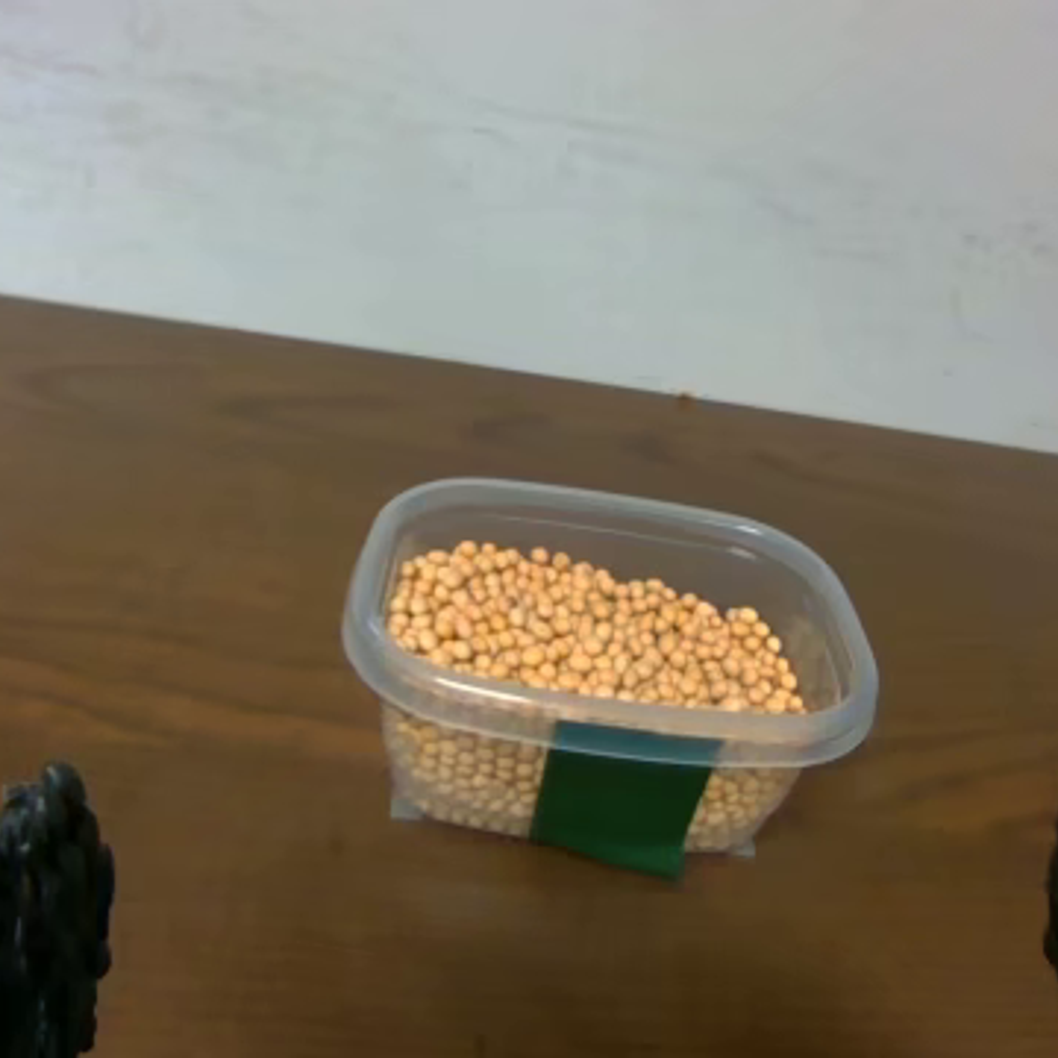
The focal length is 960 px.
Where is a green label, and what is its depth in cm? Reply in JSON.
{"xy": [615, 806], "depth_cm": 27.6}
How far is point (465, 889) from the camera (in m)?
0.280
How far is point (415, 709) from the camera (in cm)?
25.5
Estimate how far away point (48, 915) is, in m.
0.086
